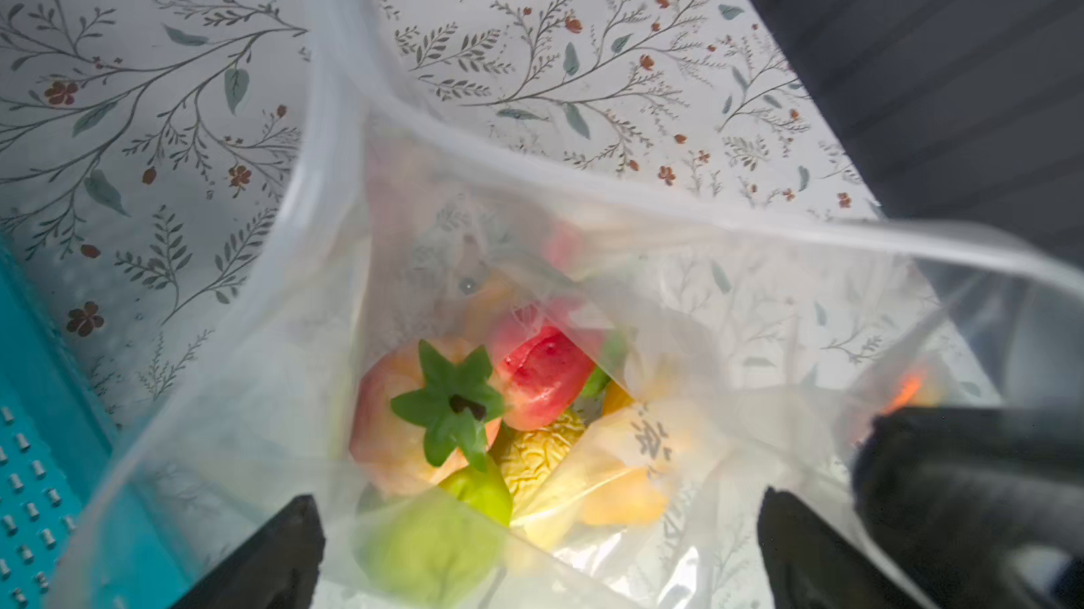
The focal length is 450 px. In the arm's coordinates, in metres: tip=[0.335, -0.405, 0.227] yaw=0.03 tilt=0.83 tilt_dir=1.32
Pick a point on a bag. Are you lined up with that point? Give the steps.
Bag: at (762, 330)
Where the gripper would land if lowered straight down: (440, 457)
Offset right in the image ≈ 0.255 m
Offset up in the image ≈ 0.085 m
Image right, in the arm's axes = (cos(yaw), sin(yaw)) = (cos(0.03), sin(0.03)) = (1.000, 0.030)
Image up, in the arm's axes = (-sin(yaw), cos(yaw)) = (-0.030, 1.000)
Move = offset right · image right + offset up · image up = 0.255 · (1.000, 0.030) + 0.085 · (-0.030, 1.000) = (0.252, 0.093) m
Target = tip + move = (0.335, -0.405) + (0.252, 0.093) = (0.587, -0.312) m
Distance to move = √(0.252² + 0.093²) = 0.269 m
Lined up (within 0.02 m)? 0.269 ≥ 0.02, so no
